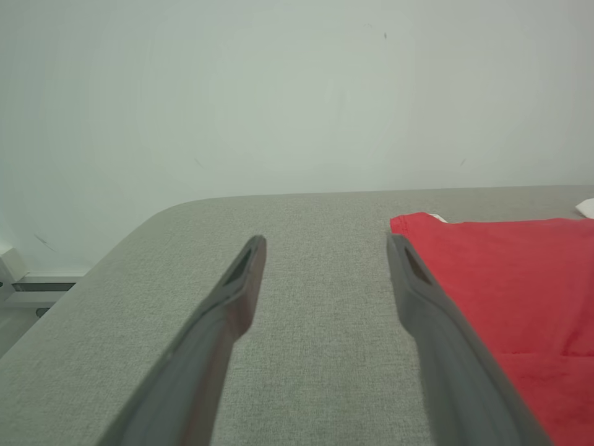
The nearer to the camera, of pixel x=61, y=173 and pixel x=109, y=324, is pixel x=109, y=324.
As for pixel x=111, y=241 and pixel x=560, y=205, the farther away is pixel x=111, y=241.
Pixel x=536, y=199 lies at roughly 0.423 metres from the camera.
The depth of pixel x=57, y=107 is 0.674 metres.
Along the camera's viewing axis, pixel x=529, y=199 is 0.425 metres out.
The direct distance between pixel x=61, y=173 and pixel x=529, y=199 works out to 0.965 metres.
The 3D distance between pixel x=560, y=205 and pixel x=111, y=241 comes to 0.963 metres.
